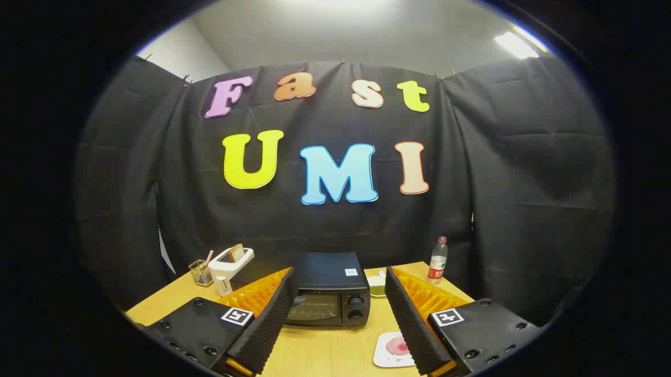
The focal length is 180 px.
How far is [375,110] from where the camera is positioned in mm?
865

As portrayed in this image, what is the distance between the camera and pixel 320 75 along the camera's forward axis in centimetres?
82.9

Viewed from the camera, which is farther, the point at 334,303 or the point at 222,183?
the point at 222,183

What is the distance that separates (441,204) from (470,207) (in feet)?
0.641

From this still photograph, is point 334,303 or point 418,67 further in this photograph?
point 418,67

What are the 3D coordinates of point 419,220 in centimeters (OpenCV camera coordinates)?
(43.6, 18.8, 86.5)

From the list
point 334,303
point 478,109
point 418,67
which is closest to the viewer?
point 334,303

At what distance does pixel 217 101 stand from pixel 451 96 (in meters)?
1.437

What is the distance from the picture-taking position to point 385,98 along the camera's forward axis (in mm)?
880

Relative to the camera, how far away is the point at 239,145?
29.99 inches

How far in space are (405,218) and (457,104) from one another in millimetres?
901

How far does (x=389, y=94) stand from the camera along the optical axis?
0.881 m

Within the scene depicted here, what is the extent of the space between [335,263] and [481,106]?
1.183 meters

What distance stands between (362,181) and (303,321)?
2.256 ft

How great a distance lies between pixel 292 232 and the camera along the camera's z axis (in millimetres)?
780

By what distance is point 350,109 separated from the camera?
847 mm

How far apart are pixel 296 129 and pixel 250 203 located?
0.441m

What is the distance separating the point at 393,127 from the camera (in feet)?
2.860

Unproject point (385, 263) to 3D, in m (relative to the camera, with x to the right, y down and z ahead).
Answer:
(0.250, 0.435, 0.828)

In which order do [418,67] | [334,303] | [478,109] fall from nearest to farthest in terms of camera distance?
[334,303] → [478,109] → [418,67]

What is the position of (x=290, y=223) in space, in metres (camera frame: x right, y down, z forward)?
(-0.202, 0.174, 0.782)

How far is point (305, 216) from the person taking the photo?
0.793 metres

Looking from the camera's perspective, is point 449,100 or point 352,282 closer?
point 352,282
